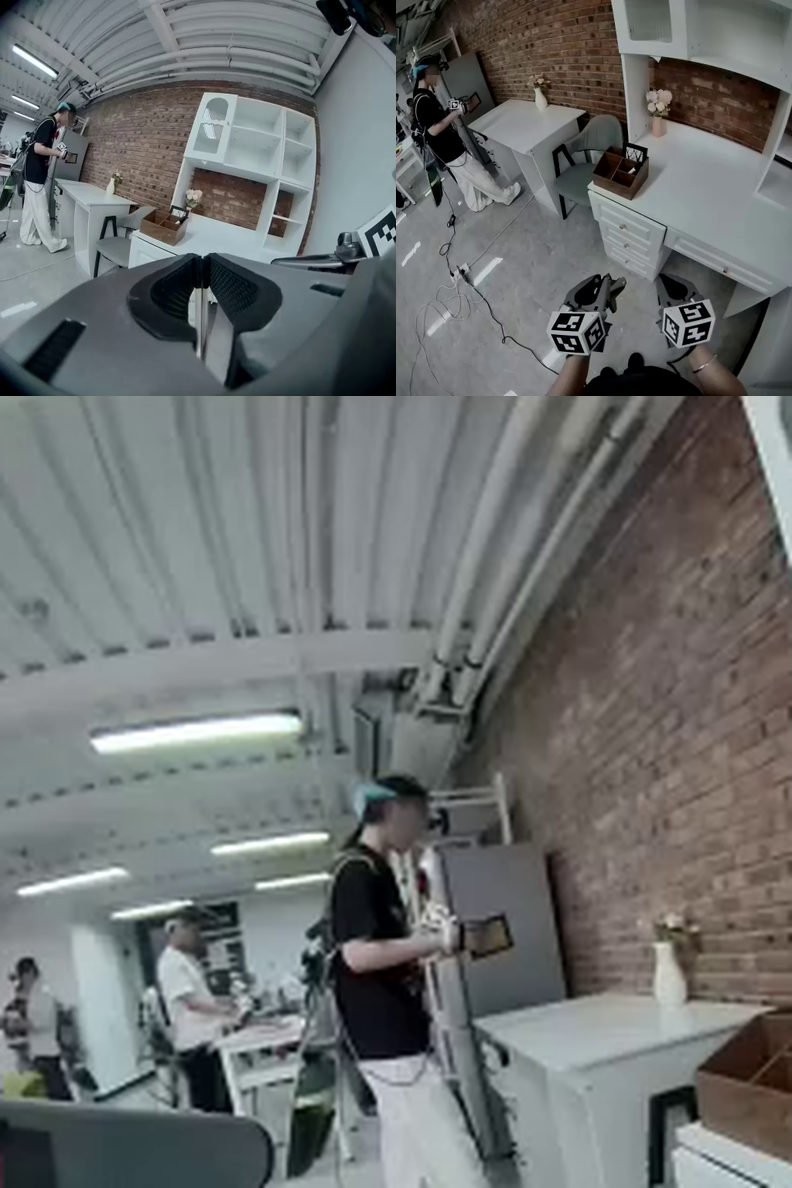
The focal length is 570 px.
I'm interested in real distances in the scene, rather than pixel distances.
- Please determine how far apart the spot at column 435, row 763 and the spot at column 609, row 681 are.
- 263 cm
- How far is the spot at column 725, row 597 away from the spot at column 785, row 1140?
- 144 cm
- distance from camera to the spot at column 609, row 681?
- 210 cm
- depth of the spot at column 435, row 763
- 468 cm
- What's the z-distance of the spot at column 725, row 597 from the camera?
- 138 cm
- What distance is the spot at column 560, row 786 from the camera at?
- 267 cm
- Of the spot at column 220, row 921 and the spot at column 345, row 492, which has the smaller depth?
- the spot at column 345, row 492
